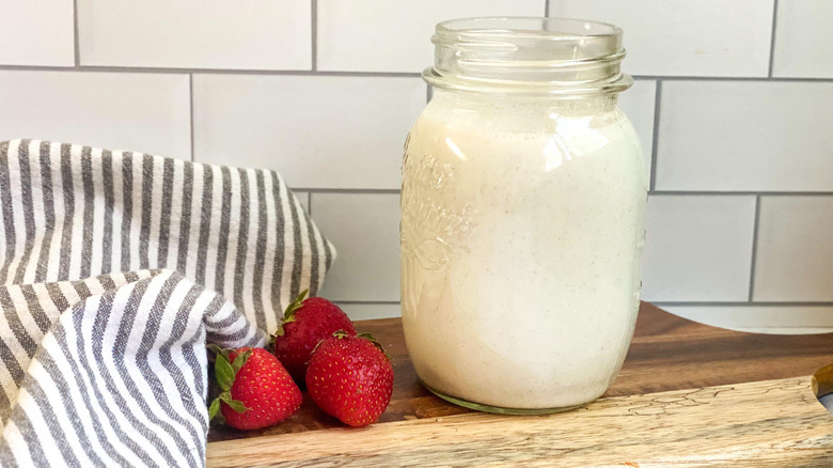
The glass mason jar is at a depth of forty-seven centimetres.
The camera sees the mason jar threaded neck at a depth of forty-eight centimetres.
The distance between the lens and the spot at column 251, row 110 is fifty-nine centimetres.
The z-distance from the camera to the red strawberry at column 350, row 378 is forty-eight centimetres.
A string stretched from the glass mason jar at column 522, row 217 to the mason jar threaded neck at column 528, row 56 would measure six centimetres.
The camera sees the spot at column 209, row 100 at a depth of fifty-nine centimetres.
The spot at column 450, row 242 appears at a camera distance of forty-eight centimetres.
